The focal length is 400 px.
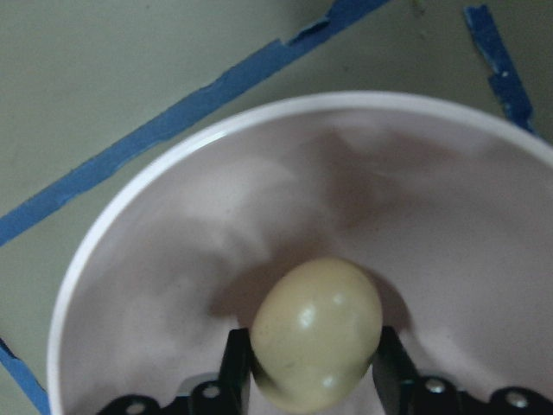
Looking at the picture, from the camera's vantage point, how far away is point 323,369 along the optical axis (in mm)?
136

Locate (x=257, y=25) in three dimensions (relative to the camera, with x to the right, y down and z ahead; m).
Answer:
(-0.008, -0.066, 0.146)

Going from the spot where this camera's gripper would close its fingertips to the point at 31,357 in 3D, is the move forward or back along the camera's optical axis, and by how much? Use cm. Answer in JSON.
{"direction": "forward", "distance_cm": 2.0}

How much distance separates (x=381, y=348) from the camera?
14.2cm

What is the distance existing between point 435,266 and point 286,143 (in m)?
0.075

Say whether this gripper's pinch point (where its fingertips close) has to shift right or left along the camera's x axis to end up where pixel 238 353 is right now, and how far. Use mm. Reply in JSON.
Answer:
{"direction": "left", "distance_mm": 26}

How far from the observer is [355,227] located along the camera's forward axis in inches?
6.14

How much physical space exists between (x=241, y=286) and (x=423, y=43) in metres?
0.115

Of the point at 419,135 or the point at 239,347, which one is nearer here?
the point at 419,135

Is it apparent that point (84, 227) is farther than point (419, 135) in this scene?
Yes

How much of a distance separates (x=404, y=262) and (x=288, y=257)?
46 mm

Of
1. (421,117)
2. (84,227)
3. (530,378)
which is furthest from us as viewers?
(84,227)

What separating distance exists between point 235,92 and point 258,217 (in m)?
0.048

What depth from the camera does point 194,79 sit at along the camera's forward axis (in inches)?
5.93

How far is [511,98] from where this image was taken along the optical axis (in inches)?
5.79

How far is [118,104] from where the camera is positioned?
154 mm

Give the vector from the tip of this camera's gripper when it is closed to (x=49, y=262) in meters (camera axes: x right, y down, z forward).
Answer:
(-0.110, -0.035, 0.009)

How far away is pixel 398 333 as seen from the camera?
0.164 metres

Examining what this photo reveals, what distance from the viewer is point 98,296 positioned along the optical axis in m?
0.126

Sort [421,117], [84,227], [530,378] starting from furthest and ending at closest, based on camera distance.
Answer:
[84,227], [530,378], [421,117]

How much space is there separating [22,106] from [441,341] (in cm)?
18.9

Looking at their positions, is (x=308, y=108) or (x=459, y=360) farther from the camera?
(x=459, y=360)

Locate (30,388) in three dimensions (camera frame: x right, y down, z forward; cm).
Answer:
(-11.6, 8.4, 18.4)

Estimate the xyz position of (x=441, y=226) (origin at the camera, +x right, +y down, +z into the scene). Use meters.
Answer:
(0.059, 0.007, 0.146)

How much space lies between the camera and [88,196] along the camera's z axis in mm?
163

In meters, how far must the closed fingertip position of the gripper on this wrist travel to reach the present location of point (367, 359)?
0.029

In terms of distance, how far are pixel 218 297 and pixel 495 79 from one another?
0.439 ft
